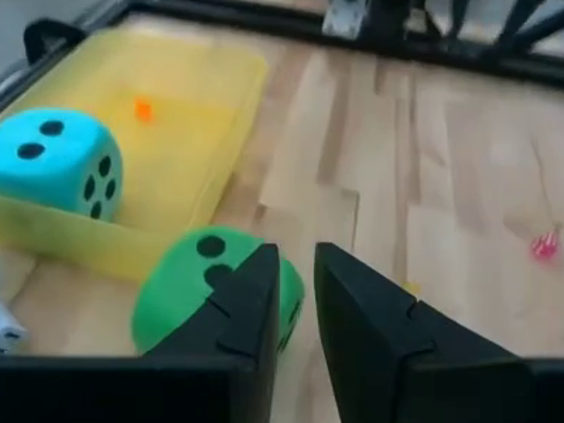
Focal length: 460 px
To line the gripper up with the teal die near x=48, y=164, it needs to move 14.8cm to the left.
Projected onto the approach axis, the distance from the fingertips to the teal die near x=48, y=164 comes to 18.9cm.
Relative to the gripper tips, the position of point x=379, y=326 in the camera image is lower.
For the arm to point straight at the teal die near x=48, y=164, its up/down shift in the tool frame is 3.8cm down.
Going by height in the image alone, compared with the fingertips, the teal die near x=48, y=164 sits higher.
